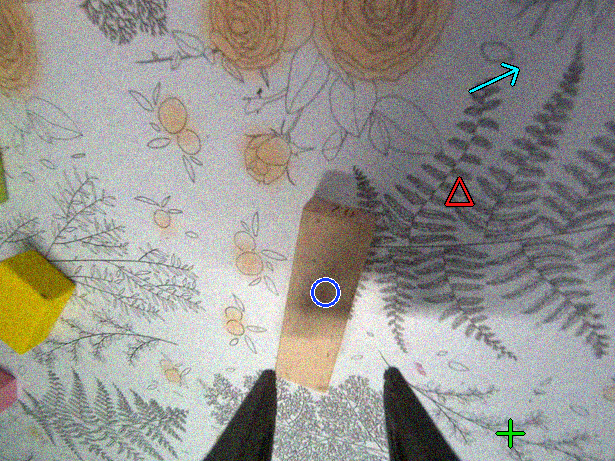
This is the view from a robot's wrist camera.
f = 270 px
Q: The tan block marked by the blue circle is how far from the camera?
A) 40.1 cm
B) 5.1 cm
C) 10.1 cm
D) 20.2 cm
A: C
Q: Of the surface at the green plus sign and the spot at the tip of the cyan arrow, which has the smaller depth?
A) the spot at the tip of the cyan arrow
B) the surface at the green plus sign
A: A
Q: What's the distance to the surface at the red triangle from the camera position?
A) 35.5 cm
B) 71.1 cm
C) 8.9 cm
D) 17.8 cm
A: C
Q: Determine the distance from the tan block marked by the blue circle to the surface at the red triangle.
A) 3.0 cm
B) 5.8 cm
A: B
